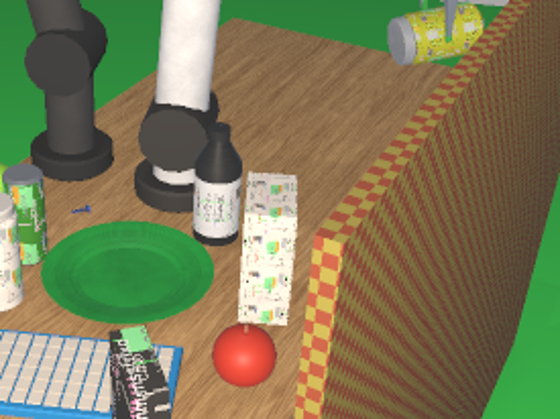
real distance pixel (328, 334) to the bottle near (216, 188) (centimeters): 65.7
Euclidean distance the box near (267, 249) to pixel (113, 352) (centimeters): 29.5
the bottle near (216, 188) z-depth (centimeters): 128.2
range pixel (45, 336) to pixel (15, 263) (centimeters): 10.2
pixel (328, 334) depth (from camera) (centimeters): 64.6
